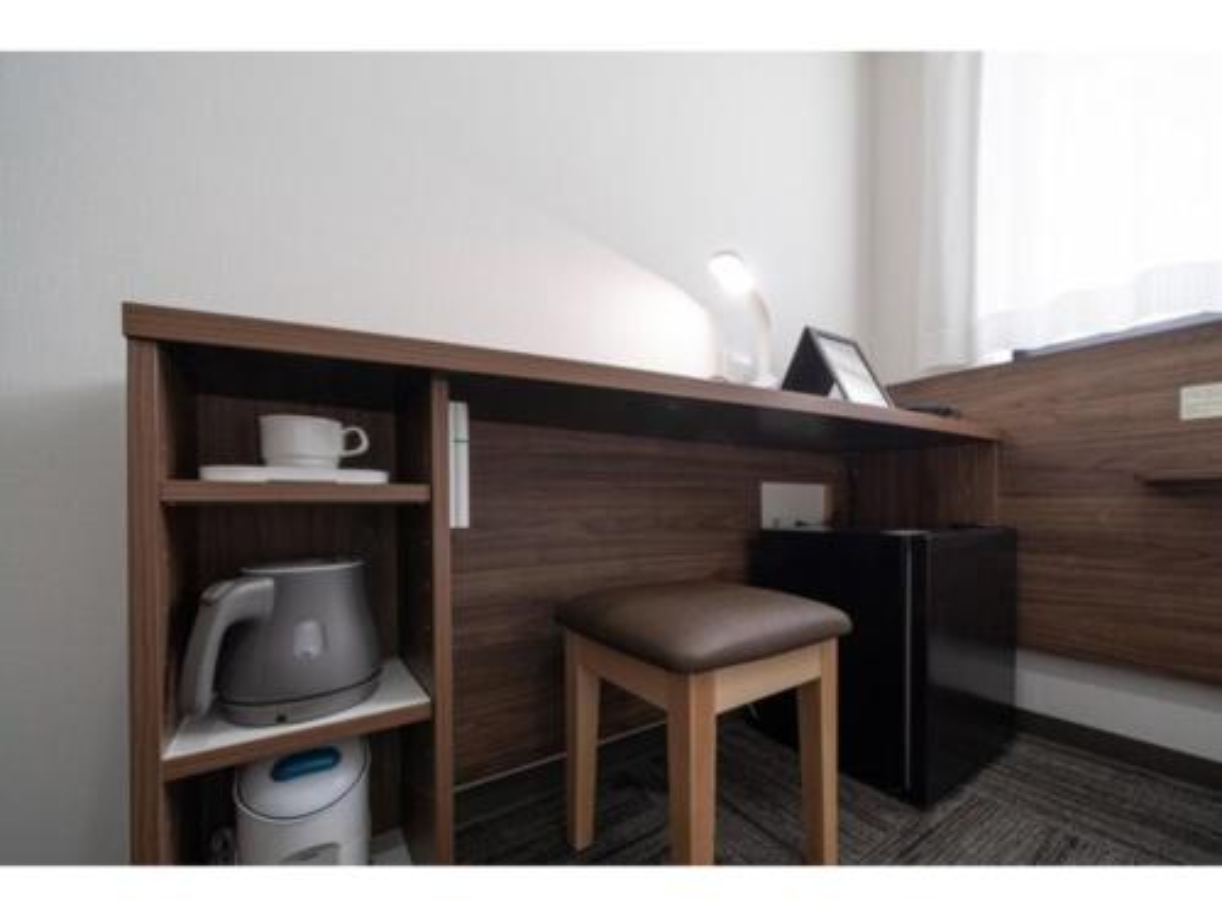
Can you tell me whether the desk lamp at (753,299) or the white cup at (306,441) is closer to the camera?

The white cup is nearer the lens.

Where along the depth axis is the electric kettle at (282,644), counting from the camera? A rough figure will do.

Its depth is about 60cm.

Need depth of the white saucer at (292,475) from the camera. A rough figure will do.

58cm from the camera.

